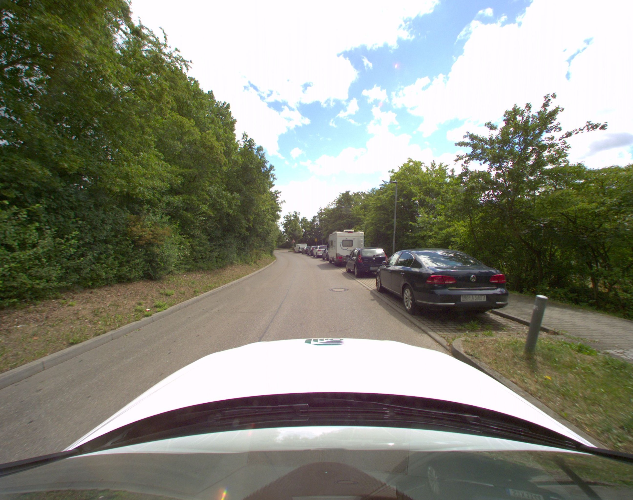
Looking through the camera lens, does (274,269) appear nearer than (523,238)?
No

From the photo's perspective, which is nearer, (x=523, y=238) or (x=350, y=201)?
(x=523, y=238)

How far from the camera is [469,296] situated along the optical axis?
4.47 meters

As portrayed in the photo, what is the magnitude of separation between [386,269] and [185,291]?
6257 millimetres

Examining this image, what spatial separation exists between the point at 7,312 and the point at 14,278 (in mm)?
561

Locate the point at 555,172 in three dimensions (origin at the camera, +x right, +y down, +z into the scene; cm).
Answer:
(705, -225, 713)

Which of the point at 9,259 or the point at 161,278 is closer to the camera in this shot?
the point at 9,259

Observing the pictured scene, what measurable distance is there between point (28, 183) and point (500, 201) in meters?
13.3

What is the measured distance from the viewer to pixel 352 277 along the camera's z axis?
12.3m

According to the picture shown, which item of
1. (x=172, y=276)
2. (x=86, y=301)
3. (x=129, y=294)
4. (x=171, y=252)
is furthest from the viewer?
(x=172, y=276)

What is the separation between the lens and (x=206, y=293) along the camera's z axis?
25.4 ft

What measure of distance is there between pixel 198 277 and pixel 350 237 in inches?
452

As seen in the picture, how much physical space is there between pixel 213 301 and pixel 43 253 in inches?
143

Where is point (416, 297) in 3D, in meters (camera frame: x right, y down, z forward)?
(2.06, 1.04, 5.08)

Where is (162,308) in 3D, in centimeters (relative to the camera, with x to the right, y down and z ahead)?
(-379, 142, 564)

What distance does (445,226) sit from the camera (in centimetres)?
1447

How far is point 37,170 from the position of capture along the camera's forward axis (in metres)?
4.04

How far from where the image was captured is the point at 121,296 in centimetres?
570

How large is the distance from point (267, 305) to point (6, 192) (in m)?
5.13

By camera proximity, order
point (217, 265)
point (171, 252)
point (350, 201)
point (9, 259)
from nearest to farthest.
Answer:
1. point (9, 259)
2. point (171, 252)
3. point (217, 265)
4. point (350, 201)

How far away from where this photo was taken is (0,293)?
400cm

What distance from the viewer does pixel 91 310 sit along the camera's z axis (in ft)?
15.4

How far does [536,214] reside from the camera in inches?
284
